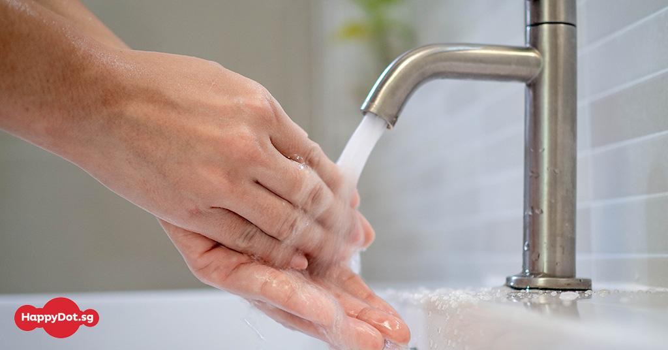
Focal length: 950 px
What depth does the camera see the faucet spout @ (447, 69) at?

57.4 centimeters.

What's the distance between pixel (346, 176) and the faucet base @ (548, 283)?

13.7 centimeters.

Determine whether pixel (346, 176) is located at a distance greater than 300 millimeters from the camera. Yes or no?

Yes.

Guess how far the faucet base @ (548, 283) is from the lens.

56.1 centimeters.

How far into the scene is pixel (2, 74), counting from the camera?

50.5 centimeters.

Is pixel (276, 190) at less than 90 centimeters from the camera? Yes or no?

Yes.

